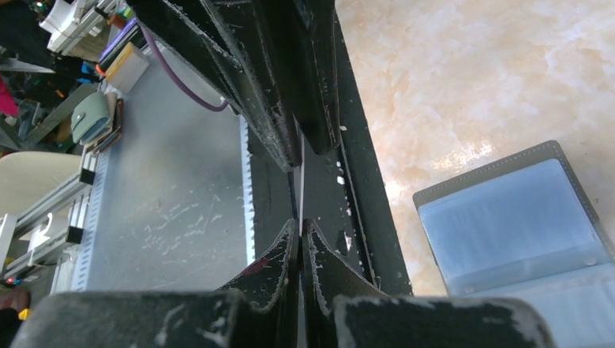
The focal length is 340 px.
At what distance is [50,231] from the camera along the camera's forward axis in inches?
25.42

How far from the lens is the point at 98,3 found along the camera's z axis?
104.6 cm

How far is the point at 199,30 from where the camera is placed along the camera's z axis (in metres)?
0.099

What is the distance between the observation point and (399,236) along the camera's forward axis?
0.928ft

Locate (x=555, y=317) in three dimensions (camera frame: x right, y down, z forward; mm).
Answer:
(148, 86, 198)

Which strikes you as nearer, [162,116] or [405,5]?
[405,5]

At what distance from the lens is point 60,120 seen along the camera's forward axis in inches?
110.32

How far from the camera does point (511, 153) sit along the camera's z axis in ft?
0.838

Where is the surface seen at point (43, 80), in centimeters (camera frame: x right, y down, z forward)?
(-195.3, -69.0, 253.2)

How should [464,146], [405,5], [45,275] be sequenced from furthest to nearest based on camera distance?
1. [45,275]
2. [405,5]
3. [464,146]

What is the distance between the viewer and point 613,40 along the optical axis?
244 millimetres

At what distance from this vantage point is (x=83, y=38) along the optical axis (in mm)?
1117

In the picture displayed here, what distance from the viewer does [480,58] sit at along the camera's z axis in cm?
29.9

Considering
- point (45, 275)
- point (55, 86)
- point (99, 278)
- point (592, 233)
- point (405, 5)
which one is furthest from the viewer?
point (55, 86)

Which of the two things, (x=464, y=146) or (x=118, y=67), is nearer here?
(x=464, y=146)

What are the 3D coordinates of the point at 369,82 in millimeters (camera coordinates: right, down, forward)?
(66, -97, 361)

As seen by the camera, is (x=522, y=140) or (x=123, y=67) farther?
(x=123, y=67)

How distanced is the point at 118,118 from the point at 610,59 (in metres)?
0.725

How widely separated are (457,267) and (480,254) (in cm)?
1.8

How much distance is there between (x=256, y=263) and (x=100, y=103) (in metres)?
0.700

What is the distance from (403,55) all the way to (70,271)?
621mm

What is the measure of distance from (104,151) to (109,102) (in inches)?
3.83

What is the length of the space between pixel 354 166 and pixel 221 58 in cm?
25.1
